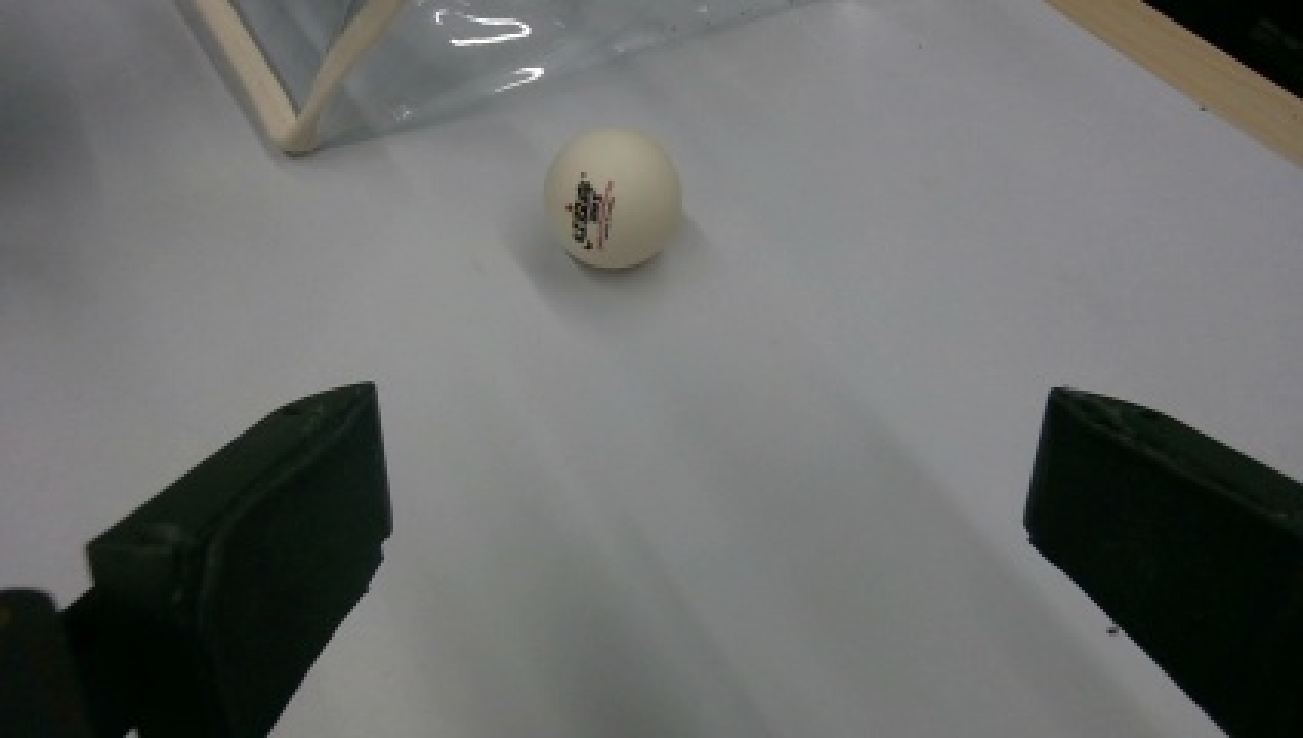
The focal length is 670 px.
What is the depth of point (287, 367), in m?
0.178
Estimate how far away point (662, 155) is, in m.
0.185
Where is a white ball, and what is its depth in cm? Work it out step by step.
Pixel: (613, 192)
Edge pixels: (545, 198), (680, 198)
Span in the image = 680 - 545 = 135 px
Physical span ≈ 3.7 cm
Distance = focal length * physical span / span in the image = 670 * 3.7 / 135 = 18.4 cm
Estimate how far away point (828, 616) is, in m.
0.157
